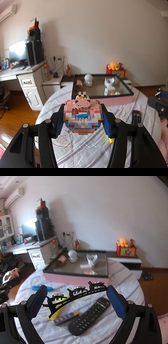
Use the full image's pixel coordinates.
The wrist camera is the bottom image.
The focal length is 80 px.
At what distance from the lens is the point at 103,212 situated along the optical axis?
111.0 cm

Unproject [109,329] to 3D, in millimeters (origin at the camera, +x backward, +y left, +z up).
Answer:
(-141, -73, -178)

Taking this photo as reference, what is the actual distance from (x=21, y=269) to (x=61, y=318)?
2457 millimetres

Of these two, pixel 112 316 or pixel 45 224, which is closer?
pixel 112 316

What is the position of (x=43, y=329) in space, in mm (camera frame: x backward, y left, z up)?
(-139, 109, -197)

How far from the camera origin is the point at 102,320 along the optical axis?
171mm

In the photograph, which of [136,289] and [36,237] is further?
[36,237]

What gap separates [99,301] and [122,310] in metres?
0.18

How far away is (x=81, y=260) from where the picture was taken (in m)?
0.48

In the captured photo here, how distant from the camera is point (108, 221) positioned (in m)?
1.17

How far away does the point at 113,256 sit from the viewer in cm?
118.2

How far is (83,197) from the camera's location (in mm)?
1038

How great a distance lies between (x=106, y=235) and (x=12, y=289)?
2180 mm

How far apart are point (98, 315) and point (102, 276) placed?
0.426ft

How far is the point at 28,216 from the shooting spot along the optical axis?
1315 mm

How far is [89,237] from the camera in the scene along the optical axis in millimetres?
1356

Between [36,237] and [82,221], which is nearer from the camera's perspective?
[82,221]
